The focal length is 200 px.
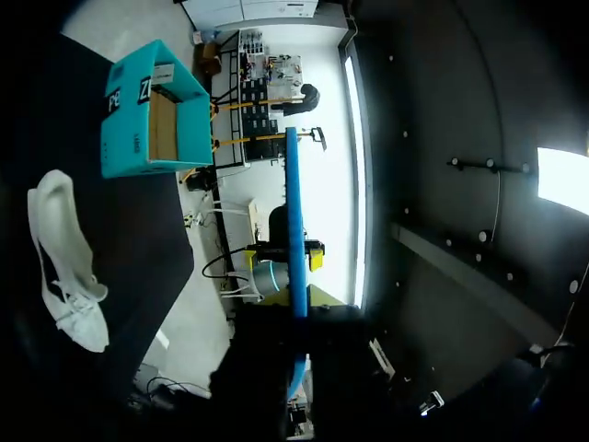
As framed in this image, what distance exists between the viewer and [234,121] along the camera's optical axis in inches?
109.12

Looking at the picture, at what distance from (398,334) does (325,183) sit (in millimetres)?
3824

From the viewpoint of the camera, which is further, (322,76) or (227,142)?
(322,76)

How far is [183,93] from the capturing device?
1.600 feet

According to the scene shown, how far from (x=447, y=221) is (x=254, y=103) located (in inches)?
126.10

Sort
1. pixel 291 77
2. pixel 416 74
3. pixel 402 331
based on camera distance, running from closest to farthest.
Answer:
pixel 416 74
pixel 291 77
pixel 402 331

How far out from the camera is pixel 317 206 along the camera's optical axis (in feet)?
10.93

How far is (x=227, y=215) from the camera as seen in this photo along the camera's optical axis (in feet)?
10.72

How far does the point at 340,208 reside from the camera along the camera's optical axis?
3.40 metres

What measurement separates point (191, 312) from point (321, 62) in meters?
4.46

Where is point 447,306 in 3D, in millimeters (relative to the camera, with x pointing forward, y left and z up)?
(2183, -2394, -1447)

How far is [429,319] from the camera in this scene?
2586 mm

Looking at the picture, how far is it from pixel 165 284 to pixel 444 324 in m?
3.73

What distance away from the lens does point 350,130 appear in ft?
10.34

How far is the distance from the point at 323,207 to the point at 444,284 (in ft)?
8.19

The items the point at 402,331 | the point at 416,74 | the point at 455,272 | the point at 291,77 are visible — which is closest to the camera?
the point at 455,272

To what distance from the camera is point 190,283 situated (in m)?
1.88

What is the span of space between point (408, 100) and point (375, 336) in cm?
529.4

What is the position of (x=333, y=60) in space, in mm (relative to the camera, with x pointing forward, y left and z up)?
(2834, -673, 3041)

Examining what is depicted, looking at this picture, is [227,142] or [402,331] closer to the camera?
[227,142]

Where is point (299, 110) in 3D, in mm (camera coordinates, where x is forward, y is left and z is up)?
(2317, -7, 1417)

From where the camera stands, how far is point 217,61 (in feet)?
6.78
